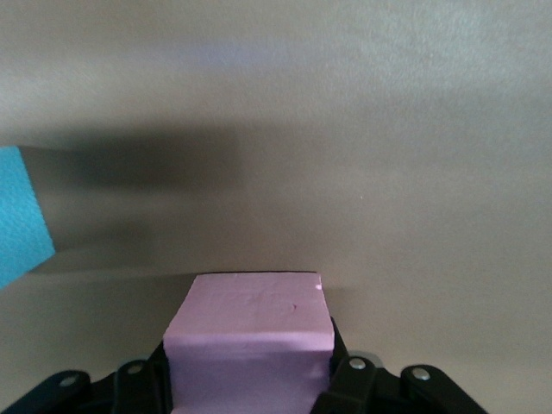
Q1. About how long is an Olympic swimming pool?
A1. 50 metres

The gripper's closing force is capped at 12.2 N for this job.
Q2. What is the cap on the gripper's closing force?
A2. 12.2 N

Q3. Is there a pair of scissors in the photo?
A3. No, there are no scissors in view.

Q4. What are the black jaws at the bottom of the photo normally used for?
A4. Gripping and holding objects

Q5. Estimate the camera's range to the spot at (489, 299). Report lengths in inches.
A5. About 6.7 inches from the camera.

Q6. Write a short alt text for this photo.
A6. A pinkish-purple block sits between black gripper fingers above a plain surface, with a blue object at the left edge.

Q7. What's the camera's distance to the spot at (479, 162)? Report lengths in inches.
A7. It's about 5.8 inches away.

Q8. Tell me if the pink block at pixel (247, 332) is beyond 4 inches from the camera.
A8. Yes.

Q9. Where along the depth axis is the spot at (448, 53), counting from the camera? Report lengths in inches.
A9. 5.3 inches or so.

